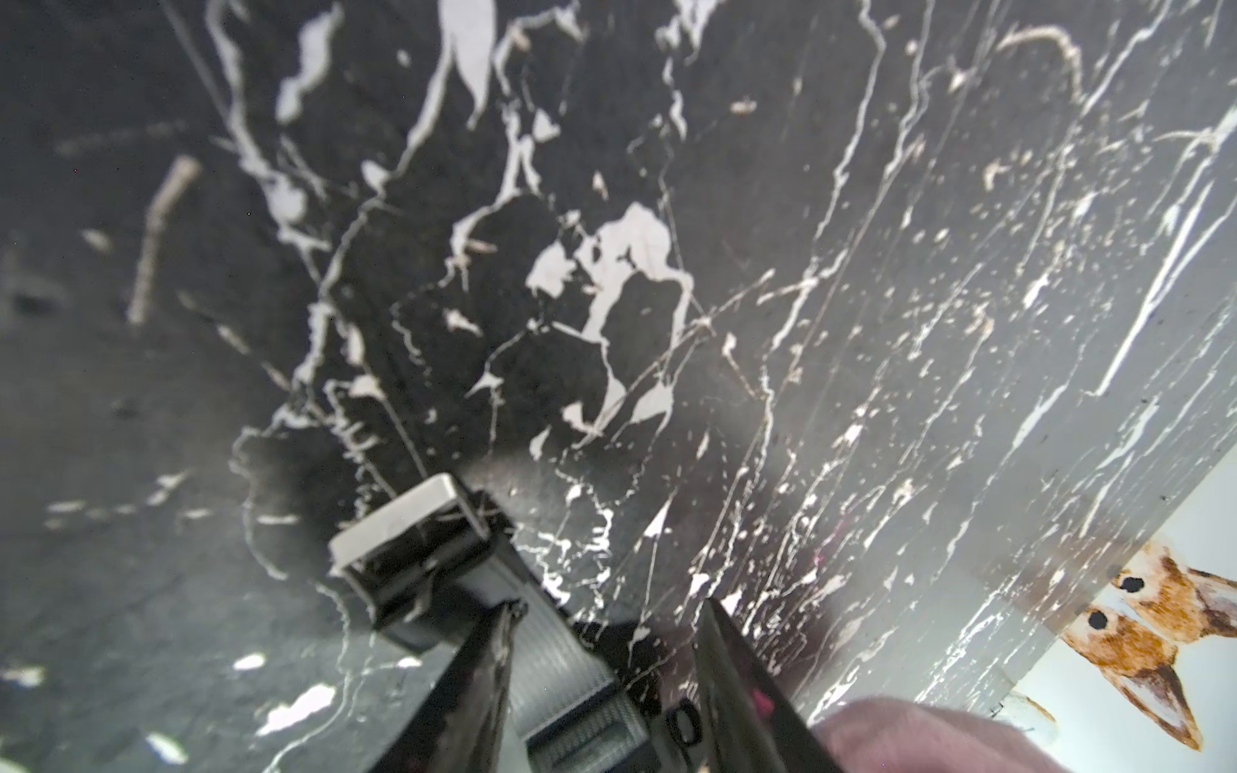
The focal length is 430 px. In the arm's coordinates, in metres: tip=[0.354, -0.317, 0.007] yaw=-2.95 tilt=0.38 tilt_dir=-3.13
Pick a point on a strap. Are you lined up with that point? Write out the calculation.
Strap: at (549, 677)
Where the gripper would land: (592, 579)
Gap right in the image ≈ -0.013 m
Gap up in the image ≈ -0.017 m
Image right, in the arm's axes = (cos(yaw), sin(yaw)) = (cos(-2.95), sin(-2.95)) = (-0.982, -0.190)
Image up, in the arm's axes = (-sin(yaw), cos(yaw)) = (0.190, -0.982)
Move = gap right × image right + gap up × image up = -0.013 × (-0.982, -0.190) + (-0.017) × (0.190, -0.982) = (0.010, 0.019) m
Target = tip + move = (0.354, -0.317) + (0.010, 0.019) = (0.364, -0.298) m
Length of the move = √(0.010² + 0.019²) = 0.021 m
Lined up (within 0.02 m)? 0.021 ≥ 0.02, so no
